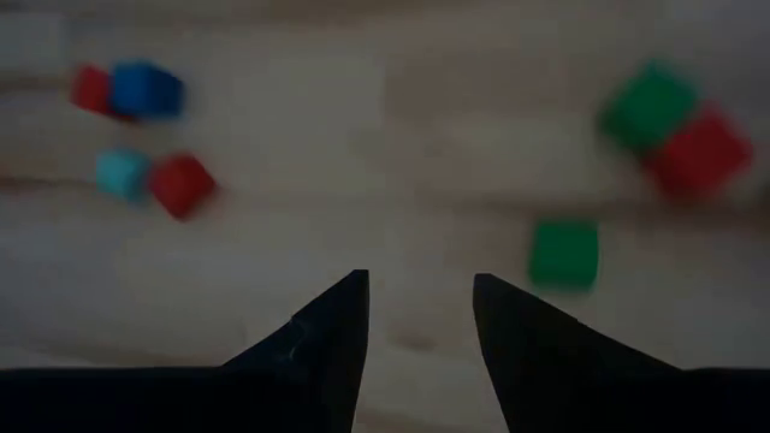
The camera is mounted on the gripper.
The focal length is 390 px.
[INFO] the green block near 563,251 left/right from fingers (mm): right: 80
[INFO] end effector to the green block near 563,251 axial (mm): 88
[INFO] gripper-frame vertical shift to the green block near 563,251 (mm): down: 32
